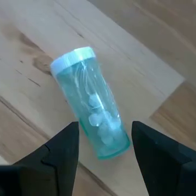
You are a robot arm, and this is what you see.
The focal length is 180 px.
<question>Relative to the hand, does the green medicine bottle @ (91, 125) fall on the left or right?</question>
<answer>Left.</answer>
